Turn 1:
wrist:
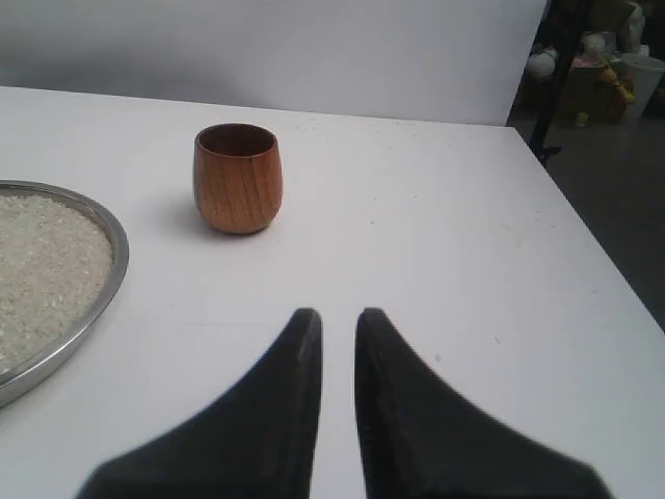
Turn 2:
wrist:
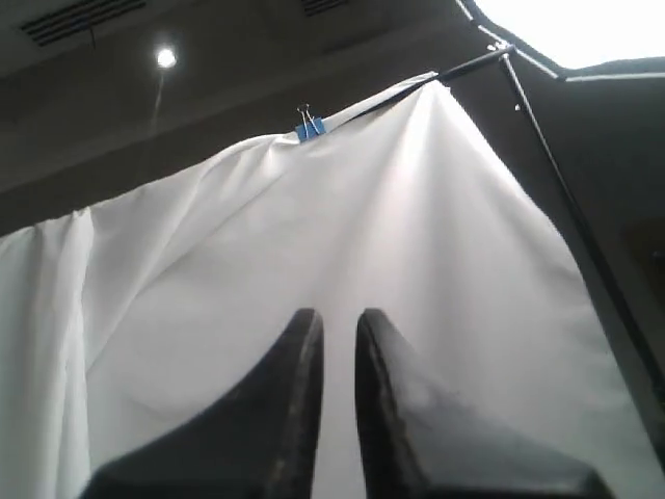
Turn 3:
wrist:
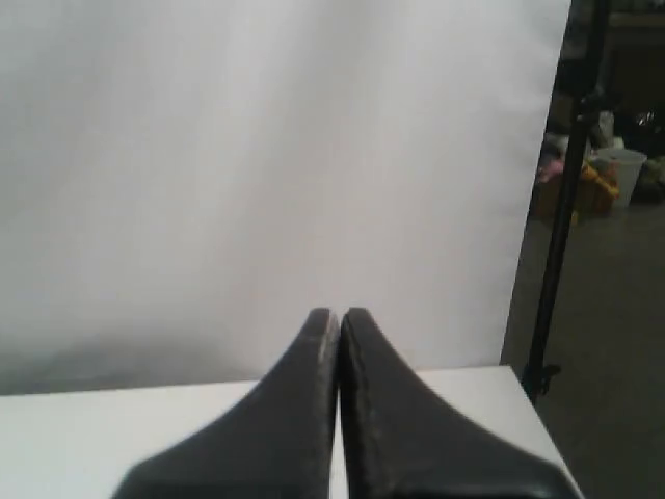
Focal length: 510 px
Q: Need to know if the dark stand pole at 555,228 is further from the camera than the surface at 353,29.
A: Yes
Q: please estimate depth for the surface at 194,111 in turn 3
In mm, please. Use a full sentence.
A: Looking through the camera, the surface at 194,111 in turn 3 is about 568 mm away.
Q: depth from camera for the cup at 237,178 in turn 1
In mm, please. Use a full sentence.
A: Seen from the camera, the cup at 237,178 in turn 1 lies at a depth of 402 mm.
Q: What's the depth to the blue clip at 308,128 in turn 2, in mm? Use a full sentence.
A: The camera's distance to the blue clip at 308,128 in turn 2 comes out to 1045 mm.
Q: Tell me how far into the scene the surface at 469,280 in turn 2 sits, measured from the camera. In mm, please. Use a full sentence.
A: The surface at 469,280 in turn 2 lies at roughly 797 mm from the camera.
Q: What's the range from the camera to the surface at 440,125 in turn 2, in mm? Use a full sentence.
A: Relative to the camera, the surface at 440,125 in turn 2 sits at a depth of 941 mm.
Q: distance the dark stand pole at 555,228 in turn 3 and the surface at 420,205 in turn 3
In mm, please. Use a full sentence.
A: In the real scene, the dark stand pole at 555,228 in turn 3 and the surface at 420,205 in turn 3 are separated by 191 mm, point to point.
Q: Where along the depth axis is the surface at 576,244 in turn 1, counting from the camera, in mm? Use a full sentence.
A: Along the camera's viewing axis, the surface at 576,244 in turn 1 is 494 mm out.
